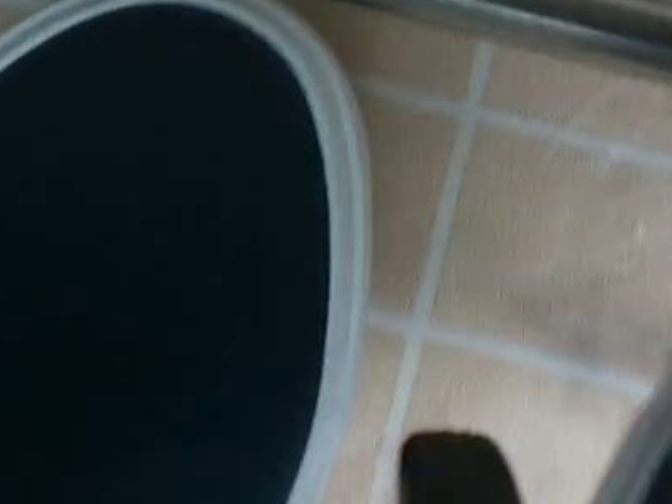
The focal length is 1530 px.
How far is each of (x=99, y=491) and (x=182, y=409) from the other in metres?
0.017

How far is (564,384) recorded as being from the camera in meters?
0.270

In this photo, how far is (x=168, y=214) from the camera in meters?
0.227

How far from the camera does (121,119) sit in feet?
0.754

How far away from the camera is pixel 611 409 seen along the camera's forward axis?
0.886 ft

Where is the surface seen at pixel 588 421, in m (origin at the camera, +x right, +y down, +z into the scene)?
(0.042, 0.029, 0.270)

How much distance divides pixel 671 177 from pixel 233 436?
0.098 meters

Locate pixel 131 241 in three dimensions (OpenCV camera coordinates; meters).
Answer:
(-0.030, -0.001, 0.226)

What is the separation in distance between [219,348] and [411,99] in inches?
2.77

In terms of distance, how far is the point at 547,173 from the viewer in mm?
273

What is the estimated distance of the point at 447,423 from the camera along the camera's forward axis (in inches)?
10.56

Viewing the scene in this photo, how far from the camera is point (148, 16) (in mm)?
234

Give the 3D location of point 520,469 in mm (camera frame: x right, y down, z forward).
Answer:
(31, 37, 268)

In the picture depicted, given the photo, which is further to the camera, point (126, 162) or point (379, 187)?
point (379, 187)

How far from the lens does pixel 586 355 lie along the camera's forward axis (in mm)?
271

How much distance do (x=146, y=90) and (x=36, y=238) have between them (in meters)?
0.028

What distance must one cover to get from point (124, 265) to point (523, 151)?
8.2 cm

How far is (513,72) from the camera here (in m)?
0.274
